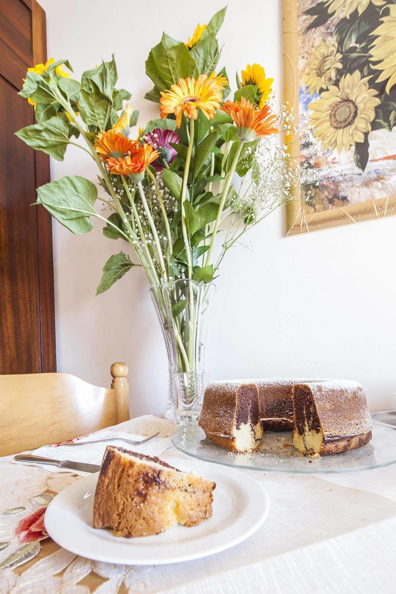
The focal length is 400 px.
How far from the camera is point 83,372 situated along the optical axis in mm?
1640

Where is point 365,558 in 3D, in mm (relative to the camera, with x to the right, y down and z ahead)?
(154, 241, 365)

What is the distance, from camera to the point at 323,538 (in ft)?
1.26

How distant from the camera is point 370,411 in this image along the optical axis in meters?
1.01

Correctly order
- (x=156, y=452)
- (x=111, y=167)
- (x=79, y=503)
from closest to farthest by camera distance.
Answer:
1. (x=79, y=503)
2. (x=156, y=452)
3. (x=111, y=167)

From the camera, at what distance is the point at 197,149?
1.11 meters

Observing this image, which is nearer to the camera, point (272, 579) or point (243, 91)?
point (272, 579)

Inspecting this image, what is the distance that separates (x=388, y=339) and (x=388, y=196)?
370 mm

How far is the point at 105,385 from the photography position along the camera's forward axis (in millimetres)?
1597

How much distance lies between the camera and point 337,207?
1102 millimetres

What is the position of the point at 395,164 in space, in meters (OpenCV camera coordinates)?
(0.50, -0.34, 1.01)

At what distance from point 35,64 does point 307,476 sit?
1870mm

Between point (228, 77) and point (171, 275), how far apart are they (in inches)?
29.1

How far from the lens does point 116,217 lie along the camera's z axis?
50.5 inches

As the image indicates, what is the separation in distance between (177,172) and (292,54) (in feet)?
1.63

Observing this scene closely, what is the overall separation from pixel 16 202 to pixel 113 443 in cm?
112

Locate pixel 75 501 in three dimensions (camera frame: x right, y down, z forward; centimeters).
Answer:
(-14, 23, 44)

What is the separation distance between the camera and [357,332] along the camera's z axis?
3.54 feet

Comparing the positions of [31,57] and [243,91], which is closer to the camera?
[243,91]

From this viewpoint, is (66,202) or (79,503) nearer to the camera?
(79,503)

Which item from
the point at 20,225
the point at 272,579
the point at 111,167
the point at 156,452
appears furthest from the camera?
the point at 20,225

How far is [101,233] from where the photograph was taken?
1.60 m

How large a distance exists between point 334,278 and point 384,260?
0.14m
